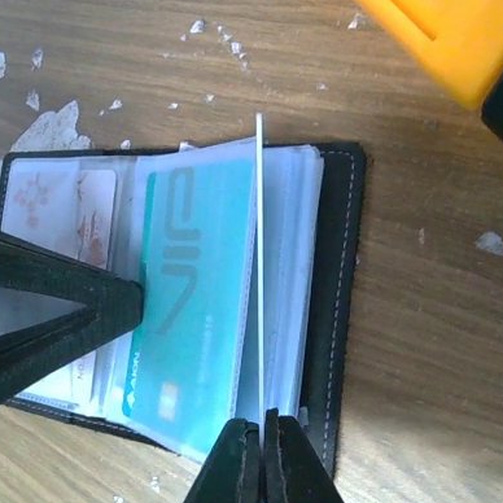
Operator: If I'm looking through this camera, how far away is the teal credit card located at column 198, row 230? No need to be exact.
Robot: about 161 millimeters
Operator: What's the camera depth reading for the card holder located at column 345, row 162? No need to be exact.
Robot: about 155 millimeters
Operator: Measure the teal credit card located at column 198, row 230 for me, longest side. No need to be exact.
Robot: about 90 millimeters
